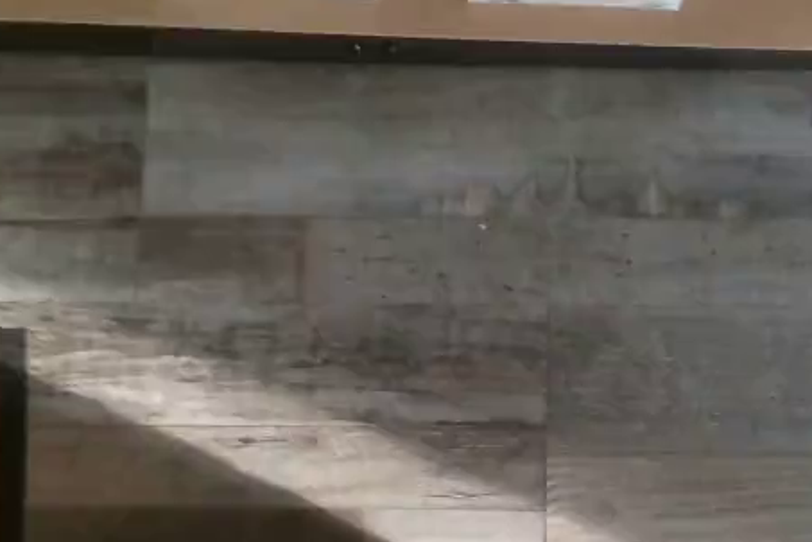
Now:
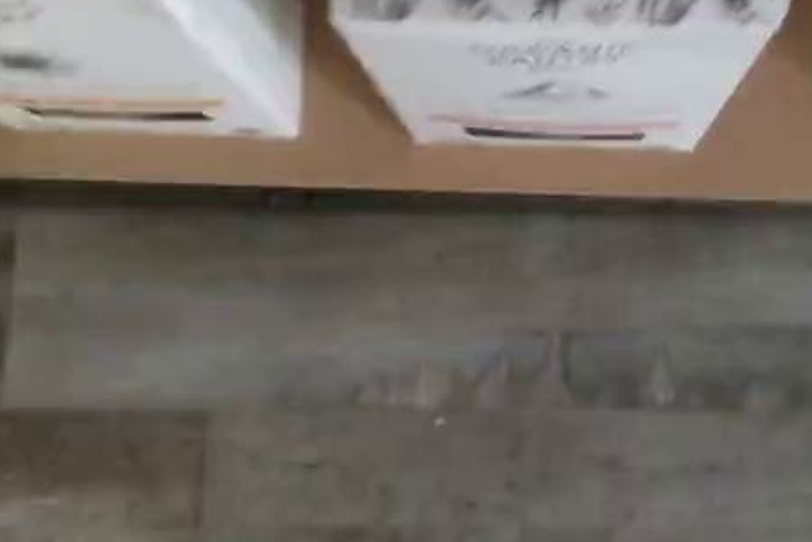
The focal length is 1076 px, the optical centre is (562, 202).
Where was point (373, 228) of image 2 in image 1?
[429, 79]
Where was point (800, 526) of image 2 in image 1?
[758, 304]
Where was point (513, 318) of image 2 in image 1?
[539, 148]
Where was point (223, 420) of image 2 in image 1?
[315, 224]
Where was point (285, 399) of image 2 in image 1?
[363, 209]
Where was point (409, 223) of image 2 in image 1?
[457, 75]
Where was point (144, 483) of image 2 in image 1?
[256, 271]
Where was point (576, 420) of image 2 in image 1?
[587, 226]
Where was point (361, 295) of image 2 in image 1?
[420, 130]
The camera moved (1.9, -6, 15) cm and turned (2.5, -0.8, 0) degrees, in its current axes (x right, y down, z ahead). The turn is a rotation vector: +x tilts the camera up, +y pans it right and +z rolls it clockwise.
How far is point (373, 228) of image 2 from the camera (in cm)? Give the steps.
Same point in image 1: (429, 79)
Lens distortion: small
With the camera's turn undone = (429, 79) rotated by (-2.5, 0.8, 0) degrees = (445, 127)
Shift in y = 127 - 228 = -101 px
Pixels from centre = 127 - 202 = -75 px
Depth = (focal length * move down - pixels from centre * move ahead) / shift = (1076 * (-6) - (-75) * 15) / (-101) = (-6456 - (-1125)) / (-101) = -5331 / (-101) = 52.8 cm
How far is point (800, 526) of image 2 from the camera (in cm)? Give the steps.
Same point in image 1: (758, 304)
Lens distortion: small
With the camera's turn undone = (758, 304) rotated by (-2.5, 0.8, 0) degrees = (775, 352)
Shift in y = 352 - 526 = -174 px
Pixels from centre = 352 - 202 = 150 px
Depth = (focal length * move down - pixels from centre * move ahead) / shift = (1076 * (-6) - 150 * 15) / (-174) = (-6456 - 2250) / (-174) = -8706 / (-174) = 50.0 cm
